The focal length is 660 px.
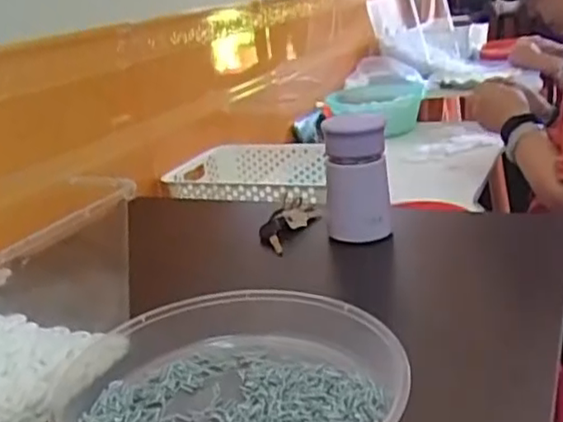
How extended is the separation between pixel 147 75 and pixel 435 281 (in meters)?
0.70

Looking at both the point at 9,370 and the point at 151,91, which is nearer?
the point at 9,370

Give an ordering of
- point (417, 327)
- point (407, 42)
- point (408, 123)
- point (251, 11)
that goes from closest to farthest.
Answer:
point (417, 327) < point (251, 11) < point (408, 123) < point (407, 42)

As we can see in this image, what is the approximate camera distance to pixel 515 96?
46.56 inches

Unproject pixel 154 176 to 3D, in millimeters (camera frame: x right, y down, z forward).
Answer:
(-209, -56, 1073)

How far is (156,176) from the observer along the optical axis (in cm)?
108.4

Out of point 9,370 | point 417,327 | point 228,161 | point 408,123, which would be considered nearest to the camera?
point 9,370

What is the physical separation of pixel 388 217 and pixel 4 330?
0.42 m

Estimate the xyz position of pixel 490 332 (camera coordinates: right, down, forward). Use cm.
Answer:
(26.9, 15.6, 85.2)

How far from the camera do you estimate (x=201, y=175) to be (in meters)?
1.19

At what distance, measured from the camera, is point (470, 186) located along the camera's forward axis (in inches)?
53.64

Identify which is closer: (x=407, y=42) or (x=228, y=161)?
(x=228, y=161)

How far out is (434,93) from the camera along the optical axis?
1.77 meters

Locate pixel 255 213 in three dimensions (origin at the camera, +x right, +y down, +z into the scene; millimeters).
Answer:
(-37, 3, 941)

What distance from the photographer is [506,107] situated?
3.909 ft

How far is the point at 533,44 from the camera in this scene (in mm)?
2115

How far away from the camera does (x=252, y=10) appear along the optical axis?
1.38 metres

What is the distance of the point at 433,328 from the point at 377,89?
3.501ft

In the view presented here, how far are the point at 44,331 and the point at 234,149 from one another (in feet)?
2.28

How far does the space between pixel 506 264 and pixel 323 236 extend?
0.746ft

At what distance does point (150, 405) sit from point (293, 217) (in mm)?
362

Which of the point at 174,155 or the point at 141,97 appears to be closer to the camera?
the point at 141,97

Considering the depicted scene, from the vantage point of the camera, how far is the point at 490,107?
45.99 inches
